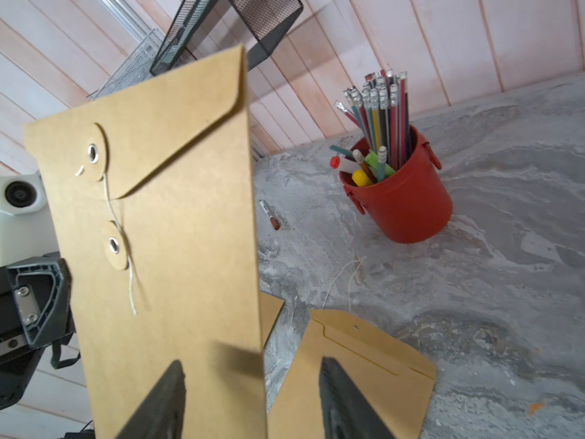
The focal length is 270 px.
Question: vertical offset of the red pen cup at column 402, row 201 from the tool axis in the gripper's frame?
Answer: Down by 3.3 cm.

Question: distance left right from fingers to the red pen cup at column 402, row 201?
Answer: Right by 17.1 cm.

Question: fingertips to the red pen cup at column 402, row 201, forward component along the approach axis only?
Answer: About 23.1 cm.

